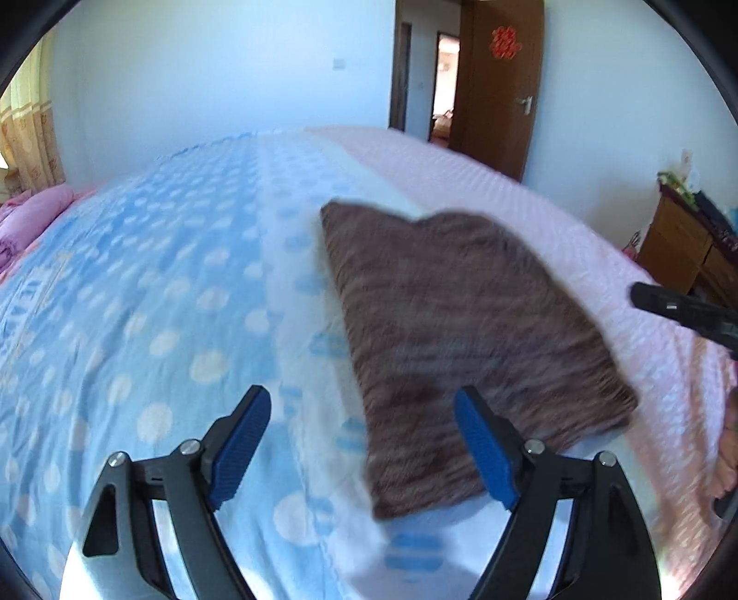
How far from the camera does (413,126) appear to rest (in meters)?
3.376

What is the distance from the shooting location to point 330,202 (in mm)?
301

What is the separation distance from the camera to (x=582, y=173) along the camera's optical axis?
132.0 cm

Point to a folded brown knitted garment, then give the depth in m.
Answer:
[466, 342], 0.170 m

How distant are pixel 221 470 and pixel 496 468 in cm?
7.8

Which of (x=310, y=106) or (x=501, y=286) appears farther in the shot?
(x=310, y=106)

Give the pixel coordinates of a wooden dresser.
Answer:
(687, 249)

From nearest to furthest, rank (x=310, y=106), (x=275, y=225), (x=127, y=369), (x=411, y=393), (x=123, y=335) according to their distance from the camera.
(x=411, y=393) < (x=127, y=369) < (x=123, y=335) < (x=275, y=225) < (x=310, y=106)

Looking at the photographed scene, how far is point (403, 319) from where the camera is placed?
175 mm

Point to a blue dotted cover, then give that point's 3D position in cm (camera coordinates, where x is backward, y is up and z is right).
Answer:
(139, 299), at (-23.0, 1.7, -23.2)

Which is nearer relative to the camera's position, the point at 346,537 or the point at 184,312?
the point at 346,537

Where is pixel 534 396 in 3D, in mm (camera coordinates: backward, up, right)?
(-154, -53, 113)

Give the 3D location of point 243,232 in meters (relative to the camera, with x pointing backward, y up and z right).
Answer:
(-0.308, 0.099, -0.140)

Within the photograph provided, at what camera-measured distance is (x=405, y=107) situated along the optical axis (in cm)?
312.0

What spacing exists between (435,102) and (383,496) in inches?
180.81

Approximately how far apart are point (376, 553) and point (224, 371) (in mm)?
146

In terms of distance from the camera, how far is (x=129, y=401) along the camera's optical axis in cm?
14.8

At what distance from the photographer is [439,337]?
0.169 metres

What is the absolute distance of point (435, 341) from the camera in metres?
0.166

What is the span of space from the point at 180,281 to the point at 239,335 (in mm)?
117
